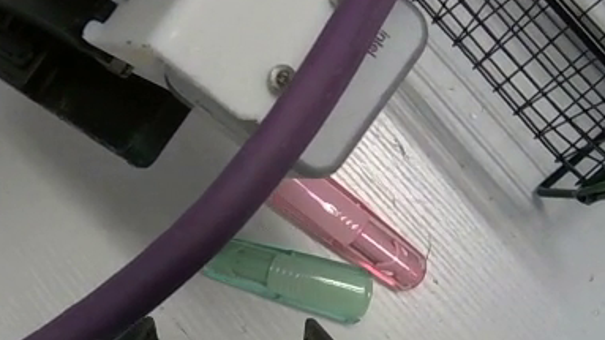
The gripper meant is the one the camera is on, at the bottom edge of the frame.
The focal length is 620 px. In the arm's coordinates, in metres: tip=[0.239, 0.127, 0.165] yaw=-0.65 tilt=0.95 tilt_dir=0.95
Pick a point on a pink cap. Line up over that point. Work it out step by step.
Pink cap: at (323, 207)
Spot straight below the gripper: (256, 316)
Error right in the image ≈ 0.032 m
Error up in the image ≈ 0.051 m
Image right, in the arm's axes = (cos(yaw), sin(yaw)) = (cos(-0.65), sin(-0.65)) = (0.796, -0.605)
Image up, in the arm's axes = (-sin(yaw), cos(yaw)) = (0.605, 0.796)
Move = error right × image right + error up × image up = 0.032 × (0.796, -0.605) + 0.051 × (0.605, 0.796) = (0.056, 0.021) m
Target = tip + move = (0.239, 0.127) + (0.056, 0.021) = (0.295, 0.148) m
Distance to move = √(0.056² + 0.021²) = 0.060 m
Lined up before the move (within 0.02 m)? 0.060 ≥ 0.02, so no
